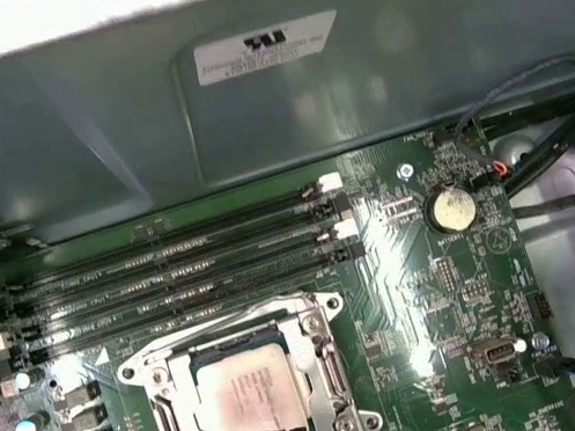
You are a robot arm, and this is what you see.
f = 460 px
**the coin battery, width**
A gripper closing on the coin battery needs an opening of about 2.4 cm.

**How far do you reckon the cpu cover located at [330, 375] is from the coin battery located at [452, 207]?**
Measured in 3D, the distance from the cpu cover to the coin battery is 9.3 cm.

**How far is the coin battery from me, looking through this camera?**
The coin battery has a depth from the camera of 20.6 cm.

